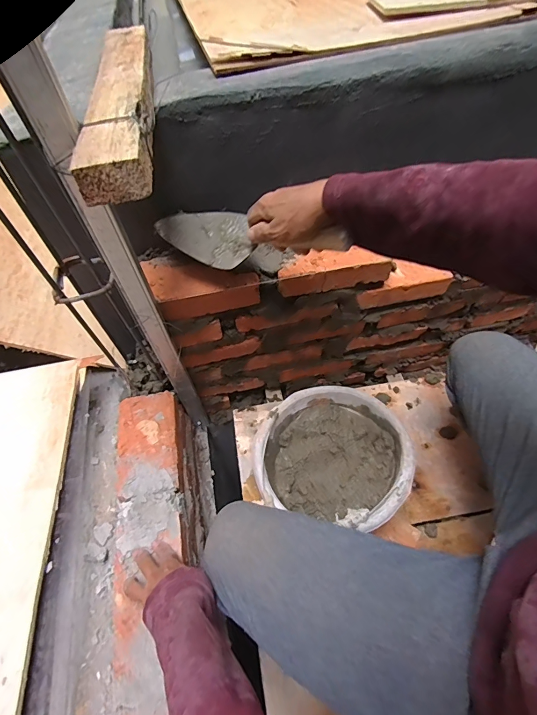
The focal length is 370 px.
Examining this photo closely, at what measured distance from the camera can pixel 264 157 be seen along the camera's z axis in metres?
0.527

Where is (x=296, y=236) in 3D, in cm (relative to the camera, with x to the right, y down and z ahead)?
(3.1, -13.6, 41.5)

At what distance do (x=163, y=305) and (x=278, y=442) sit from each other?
305mm

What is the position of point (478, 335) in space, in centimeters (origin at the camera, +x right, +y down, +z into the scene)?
(35.9, -3.7, 62.9)

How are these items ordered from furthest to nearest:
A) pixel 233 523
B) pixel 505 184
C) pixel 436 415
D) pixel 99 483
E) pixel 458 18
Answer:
pixel 436 415, pixel 99 483, pixel 458 18, pixel 233 523, pixel 505 184

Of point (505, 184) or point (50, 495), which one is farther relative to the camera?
point (50, 495)

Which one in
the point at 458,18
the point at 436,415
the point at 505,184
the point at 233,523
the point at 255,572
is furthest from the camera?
the point at 436,415

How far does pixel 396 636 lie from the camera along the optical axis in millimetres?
359

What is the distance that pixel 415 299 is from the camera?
711 mm

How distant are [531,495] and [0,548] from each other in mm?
753

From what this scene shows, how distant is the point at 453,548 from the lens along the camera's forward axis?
0.667 meters

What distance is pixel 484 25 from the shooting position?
51.7cm

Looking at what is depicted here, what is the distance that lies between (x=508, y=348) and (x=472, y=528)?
0.351 m

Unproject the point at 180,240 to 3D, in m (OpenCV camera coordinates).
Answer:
(-0.131, -0.173, 0.547)

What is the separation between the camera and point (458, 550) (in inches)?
26.31

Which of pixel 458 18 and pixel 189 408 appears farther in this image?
pixel 189 408

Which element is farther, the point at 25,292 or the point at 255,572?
the point at 25,292

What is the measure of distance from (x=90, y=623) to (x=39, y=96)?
0.689 m

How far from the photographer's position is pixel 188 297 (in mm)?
568

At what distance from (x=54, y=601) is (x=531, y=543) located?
2.090 ft

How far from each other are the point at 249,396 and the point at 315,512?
0.347 meters

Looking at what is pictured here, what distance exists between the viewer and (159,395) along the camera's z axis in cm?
70.9

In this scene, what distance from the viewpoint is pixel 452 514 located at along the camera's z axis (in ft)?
2.245
